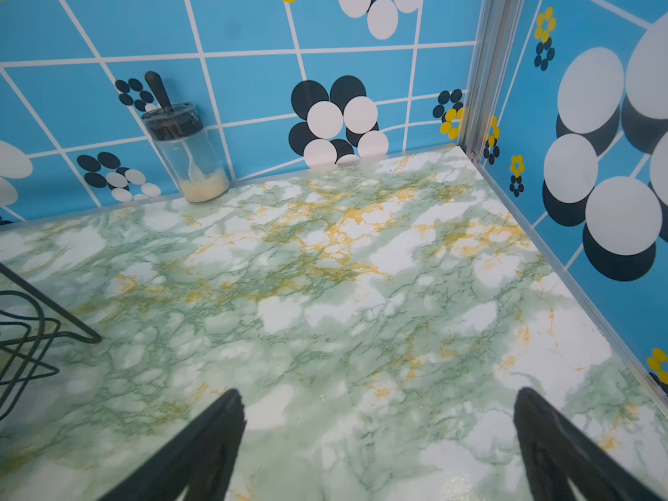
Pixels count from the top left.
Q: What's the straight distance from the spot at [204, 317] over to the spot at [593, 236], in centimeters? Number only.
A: 44.2
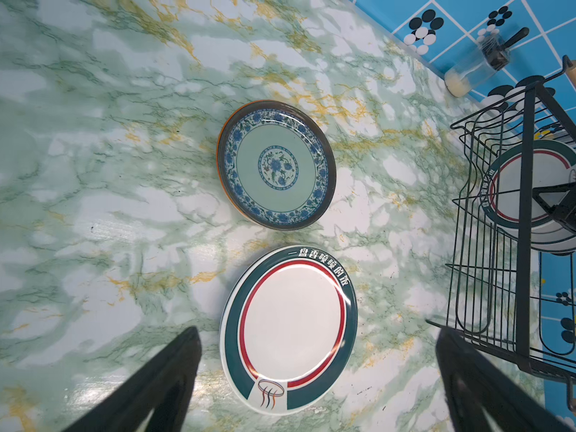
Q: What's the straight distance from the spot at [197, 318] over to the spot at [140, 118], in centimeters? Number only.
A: 21.5
